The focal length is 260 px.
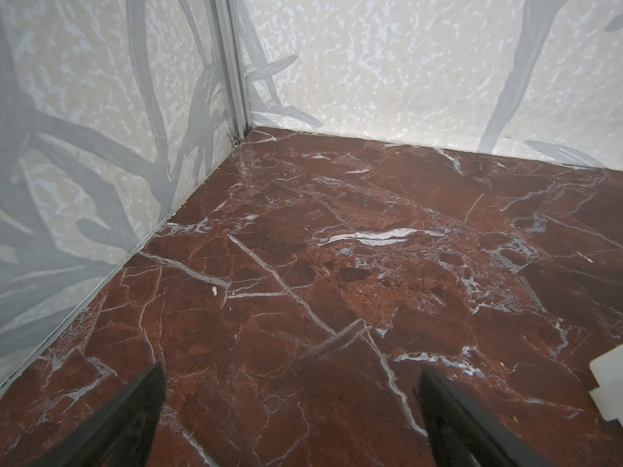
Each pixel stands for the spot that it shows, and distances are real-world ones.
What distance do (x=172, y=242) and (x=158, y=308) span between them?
0.238ft

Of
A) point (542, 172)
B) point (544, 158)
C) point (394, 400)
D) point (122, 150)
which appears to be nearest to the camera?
point (394, 400)

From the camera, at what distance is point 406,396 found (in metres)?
0.172

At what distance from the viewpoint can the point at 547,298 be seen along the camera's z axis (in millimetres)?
222

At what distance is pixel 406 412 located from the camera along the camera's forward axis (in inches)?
6.55

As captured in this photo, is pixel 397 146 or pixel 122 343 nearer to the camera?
pixel 122 343

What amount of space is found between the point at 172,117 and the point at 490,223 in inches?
15.55

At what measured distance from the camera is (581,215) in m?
0.288

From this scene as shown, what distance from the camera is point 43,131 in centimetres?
20.8

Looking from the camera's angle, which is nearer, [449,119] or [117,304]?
[117,304]

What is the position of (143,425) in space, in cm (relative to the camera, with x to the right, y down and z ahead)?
(-5.4, 5.7, 8.0)

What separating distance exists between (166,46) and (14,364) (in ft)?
1.152

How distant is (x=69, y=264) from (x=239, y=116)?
1.049ft

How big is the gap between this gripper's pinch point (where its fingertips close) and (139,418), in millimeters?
48

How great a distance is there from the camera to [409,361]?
0.613ft

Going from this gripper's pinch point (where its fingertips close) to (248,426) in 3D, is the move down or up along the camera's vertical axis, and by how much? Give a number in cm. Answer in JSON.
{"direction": "down", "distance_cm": 5.9}

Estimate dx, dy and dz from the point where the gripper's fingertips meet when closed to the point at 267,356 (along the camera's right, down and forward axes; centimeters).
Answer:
(-2.3, 3.2, 9.2)

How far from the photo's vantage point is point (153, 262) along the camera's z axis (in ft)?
0.791

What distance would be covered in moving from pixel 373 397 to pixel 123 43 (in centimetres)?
38.1

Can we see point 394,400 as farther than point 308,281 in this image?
No

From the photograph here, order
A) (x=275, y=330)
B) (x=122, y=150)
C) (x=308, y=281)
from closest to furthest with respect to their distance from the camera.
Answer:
(x=275, y=330) → (x=308, y=281) → (x=122, y=150)

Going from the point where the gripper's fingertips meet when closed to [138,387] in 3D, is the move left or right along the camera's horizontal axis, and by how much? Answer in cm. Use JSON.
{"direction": "left", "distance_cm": 4.5}

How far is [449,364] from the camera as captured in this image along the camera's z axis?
0.186 metres

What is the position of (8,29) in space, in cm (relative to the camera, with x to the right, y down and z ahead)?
(-22.6, -14.2, 17.6)

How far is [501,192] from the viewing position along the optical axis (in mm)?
315

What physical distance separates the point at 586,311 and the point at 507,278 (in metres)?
0.051

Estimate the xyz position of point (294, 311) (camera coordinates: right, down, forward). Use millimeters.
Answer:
(-14, 58, 210)
